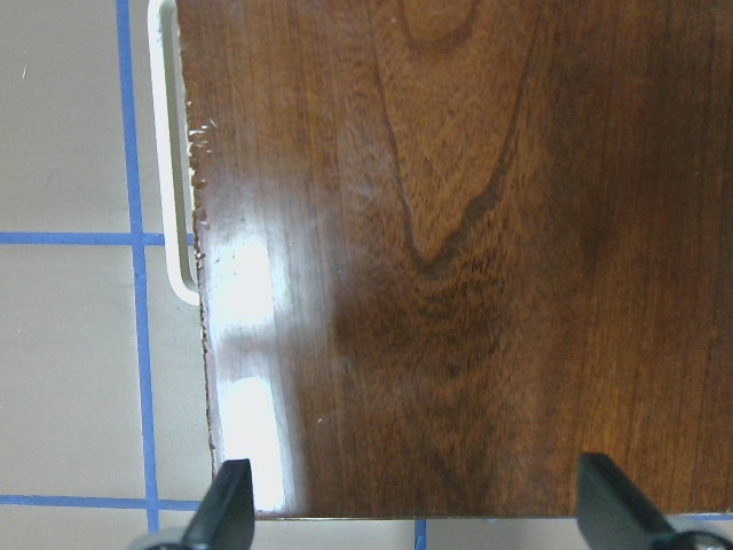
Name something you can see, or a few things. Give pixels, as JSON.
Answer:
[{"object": "white handle", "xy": [159, 150]}]

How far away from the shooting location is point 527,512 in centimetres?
24.2

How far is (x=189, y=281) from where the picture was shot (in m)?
0.290

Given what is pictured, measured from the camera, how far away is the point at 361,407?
0.236 m

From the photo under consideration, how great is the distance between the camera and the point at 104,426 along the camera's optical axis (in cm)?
46.7

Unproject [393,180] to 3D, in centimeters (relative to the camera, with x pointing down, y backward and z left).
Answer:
(-4.0, -22.1, -1.0)

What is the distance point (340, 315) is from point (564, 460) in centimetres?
11.9

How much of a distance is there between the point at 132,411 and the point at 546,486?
14.39 inches

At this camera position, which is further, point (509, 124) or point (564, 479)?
point (564, 479)

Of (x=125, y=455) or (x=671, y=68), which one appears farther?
(x=125, y=455)

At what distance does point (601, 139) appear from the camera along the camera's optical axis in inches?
8.53

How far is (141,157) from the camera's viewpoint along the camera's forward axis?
1.417ft

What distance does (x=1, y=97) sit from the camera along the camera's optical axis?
16.89 inches

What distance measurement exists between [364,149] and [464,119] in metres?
0.042

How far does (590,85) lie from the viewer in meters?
0.214

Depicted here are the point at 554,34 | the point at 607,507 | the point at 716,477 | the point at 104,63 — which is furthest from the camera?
the point at 104,63

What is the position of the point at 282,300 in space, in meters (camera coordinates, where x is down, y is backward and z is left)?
(0.010, -0.230, 0.038)

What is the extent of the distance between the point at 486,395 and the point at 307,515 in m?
0.099
